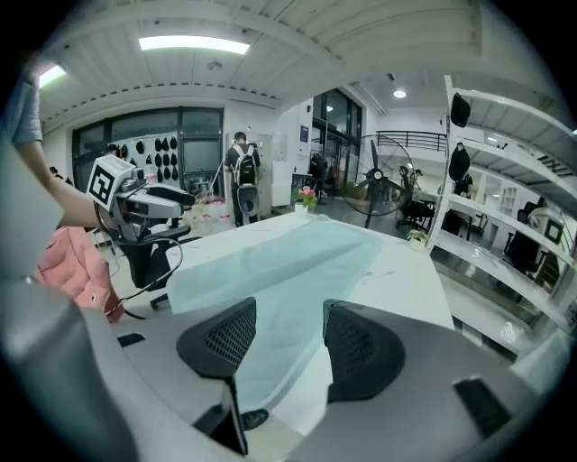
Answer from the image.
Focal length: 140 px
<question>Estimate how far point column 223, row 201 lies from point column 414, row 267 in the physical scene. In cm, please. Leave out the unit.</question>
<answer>296.7</answer>
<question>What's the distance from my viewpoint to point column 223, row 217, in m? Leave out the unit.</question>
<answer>2.547</answer>
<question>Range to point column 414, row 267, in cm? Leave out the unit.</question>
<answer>31.9</answer>
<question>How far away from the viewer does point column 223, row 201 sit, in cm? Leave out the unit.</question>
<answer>260.3</answer>
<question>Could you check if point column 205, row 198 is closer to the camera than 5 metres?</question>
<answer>yes</answer>
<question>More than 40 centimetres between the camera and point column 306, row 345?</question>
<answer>no</answer>
